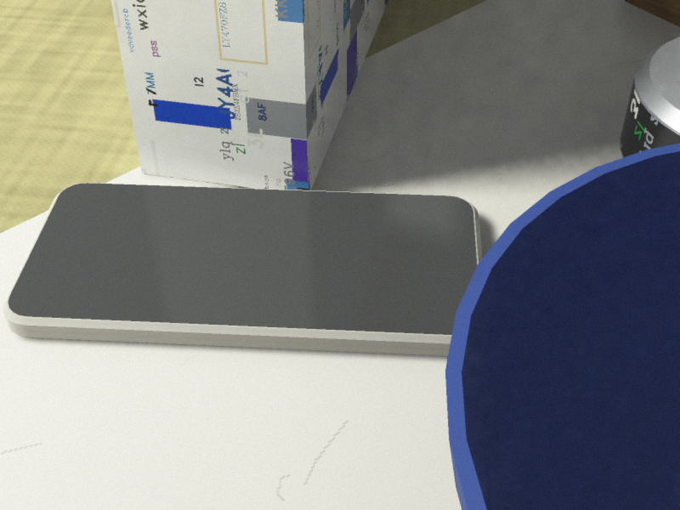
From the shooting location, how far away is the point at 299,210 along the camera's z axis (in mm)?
301

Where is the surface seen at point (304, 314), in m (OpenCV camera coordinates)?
(-0.010, 0.017, 0.265)

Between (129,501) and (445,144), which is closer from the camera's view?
(129,501)

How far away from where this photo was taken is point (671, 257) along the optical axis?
0.24 metres

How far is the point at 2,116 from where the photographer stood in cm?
36.1

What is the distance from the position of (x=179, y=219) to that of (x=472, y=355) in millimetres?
142

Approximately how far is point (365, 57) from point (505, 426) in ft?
0.75

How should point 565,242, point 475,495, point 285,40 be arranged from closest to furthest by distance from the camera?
point 475,495 → point 565,242 → point 285,40

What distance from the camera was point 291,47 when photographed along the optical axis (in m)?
0.28

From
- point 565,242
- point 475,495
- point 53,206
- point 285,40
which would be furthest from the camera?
point 53,206

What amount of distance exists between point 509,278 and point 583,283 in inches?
1.29

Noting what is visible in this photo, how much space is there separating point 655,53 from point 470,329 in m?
0.19

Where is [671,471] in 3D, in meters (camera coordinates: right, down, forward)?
(0.081, 0.053, 0.226)

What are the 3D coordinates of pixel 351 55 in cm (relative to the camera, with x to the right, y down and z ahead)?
(0.4, -7.8, 36.2)

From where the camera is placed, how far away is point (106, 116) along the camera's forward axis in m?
0.36

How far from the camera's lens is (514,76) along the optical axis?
15.04 inches

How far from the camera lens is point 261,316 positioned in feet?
0.87

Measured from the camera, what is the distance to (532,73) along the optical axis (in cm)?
38.4

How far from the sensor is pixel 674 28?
414 millimetres

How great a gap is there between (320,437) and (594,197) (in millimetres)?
93

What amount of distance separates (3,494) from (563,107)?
0.25 metres

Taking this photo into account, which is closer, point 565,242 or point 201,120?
point 565,242
